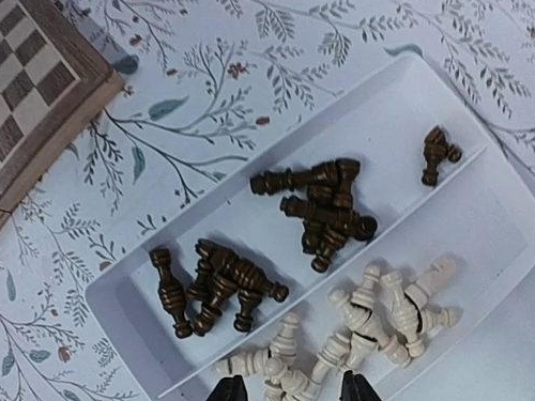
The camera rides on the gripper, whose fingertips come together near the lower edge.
The horizontal offset in the image from the tool tip to the board at column 26, row 81 is 215 mm left.
Straight-line range from the fingertips to the white tray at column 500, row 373: 201 mm.
In the wrist camera image, pointing straight at the board at column 26, row 81 requires the gripper to move up.
The forward distance from the fingertips along the approach axis to the board at column 26, row 81 is 196 mm.
